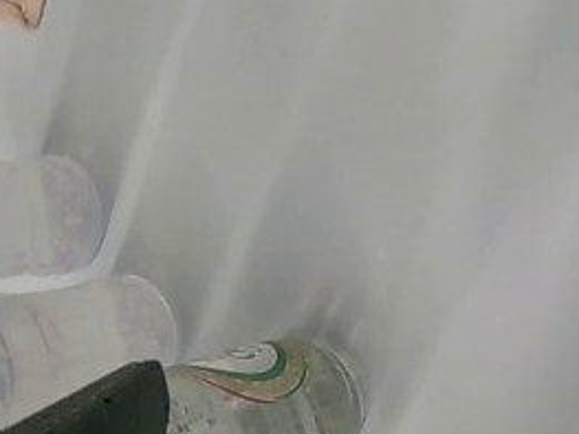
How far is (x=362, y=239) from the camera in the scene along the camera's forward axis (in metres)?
0.38

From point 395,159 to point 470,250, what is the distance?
51 millimetres

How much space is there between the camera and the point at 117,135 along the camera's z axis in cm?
47.0

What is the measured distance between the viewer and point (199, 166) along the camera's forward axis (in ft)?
1.43

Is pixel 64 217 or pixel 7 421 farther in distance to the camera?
pixel 64 217

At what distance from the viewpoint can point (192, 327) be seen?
0.44 m

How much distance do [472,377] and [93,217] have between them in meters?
0.23

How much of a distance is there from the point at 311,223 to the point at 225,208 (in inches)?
2.06

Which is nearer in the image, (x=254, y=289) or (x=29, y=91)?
(x=254, y=289)

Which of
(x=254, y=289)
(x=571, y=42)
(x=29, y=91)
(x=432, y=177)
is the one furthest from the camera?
(x=29, y=91)

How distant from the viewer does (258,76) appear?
408 mm

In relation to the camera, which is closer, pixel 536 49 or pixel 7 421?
pixel 536 49

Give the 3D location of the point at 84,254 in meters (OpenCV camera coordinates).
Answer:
(-0.108, 0.021, 0.480)

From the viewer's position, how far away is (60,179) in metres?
0.47

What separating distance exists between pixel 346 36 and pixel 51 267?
0.20 m

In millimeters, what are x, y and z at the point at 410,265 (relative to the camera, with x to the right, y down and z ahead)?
(51, 20, 361)

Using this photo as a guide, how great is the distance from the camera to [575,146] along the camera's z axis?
1.027 feet

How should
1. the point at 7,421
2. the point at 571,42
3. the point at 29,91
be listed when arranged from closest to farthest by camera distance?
1. the point at 571,42
2. the point at 7,421
3. the point at 29,91

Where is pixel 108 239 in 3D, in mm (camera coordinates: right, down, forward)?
(-95, 12, 479)

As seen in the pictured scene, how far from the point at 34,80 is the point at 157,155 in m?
0.10

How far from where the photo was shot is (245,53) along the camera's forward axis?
412 mm

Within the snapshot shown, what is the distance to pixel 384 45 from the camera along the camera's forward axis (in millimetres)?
364

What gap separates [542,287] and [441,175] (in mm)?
62
